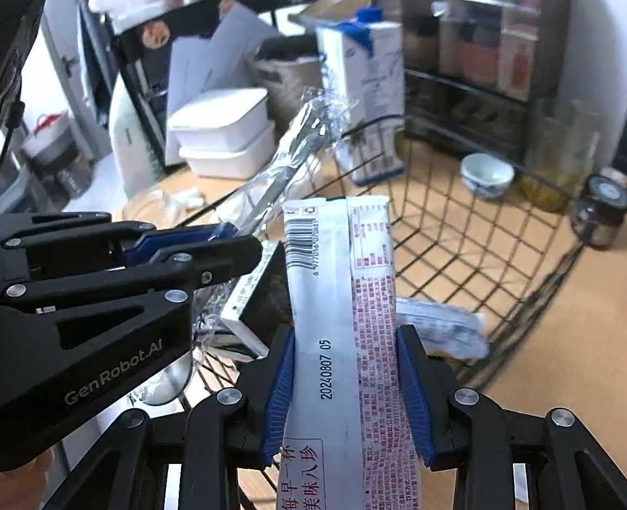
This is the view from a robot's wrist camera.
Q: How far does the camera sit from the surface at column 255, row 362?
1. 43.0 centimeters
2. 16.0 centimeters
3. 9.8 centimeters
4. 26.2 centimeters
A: 3
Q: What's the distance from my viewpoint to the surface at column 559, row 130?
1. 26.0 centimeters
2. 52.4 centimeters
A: 1
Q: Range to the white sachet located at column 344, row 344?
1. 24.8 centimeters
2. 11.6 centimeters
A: 2
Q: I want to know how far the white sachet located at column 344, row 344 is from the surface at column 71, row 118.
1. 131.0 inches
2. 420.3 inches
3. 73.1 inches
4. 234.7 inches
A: 1
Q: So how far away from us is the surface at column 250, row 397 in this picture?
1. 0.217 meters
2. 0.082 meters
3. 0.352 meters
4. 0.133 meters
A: 2
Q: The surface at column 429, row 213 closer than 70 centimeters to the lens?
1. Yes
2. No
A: 1
